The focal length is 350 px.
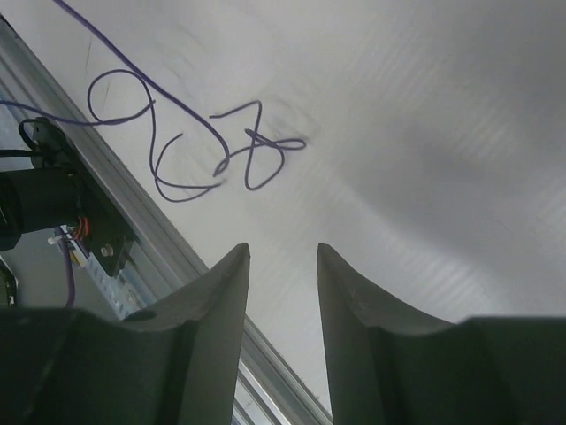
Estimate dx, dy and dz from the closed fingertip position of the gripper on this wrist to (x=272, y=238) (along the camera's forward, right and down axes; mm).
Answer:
(90, -8, 1)

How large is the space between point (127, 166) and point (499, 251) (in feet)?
0.989

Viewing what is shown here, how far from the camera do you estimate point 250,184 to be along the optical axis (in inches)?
9.47

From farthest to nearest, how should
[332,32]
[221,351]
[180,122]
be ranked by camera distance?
[180,122], [332,32], [221,351]

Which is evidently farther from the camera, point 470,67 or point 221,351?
point 470,67

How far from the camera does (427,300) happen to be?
18.8 centimetres

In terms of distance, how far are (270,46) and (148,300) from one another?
268 millimetres

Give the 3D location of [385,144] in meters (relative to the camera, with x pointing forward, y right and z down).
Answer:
(0.185, 0.053, -0.036)

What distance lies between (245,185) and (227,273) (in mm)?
141

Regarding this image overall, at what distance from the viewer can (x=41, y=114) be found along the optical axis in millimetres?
403

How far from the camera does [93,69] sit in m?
0.321

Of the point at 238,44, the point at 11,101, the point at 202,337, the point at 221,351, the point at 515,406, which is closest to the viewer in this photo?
the point at 515,406

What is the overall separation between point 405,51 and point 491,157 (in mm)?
66

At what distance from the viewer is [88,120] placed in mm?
347

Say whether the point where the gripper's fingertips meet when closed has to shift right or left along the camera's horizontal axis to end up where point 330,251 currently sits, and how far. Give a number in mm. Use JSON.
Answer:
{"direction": "right", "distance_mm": 19}

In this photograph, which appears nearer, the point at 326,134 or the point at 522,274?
the point at 522,274

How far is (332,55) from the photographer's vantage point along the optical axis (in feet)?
0.627

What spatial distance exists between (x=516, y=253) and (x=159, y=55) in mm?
271

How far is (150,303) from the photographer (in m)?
0.343

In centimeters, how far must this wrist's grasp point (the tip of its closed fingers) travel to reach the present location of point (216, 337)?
7.0

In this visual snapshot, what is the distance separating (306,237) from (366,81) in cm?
9.9

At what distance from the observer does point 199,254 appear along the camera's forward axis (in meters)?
0.287

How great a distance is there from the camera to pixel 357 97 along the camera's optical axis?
0.188 meters

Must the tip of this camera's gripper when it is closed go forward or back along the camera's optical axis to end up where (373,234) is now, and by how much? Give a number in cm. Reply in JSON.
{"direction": "forward", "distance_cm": 4.9}

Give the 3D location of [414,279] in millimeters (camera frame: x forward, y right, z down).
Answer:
(190, 71, 38)

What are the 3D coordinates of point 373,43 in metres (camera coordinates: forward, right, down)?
(0.178, 0.045, -0.087)

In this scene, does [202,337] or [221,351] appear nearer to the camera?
[202,337]
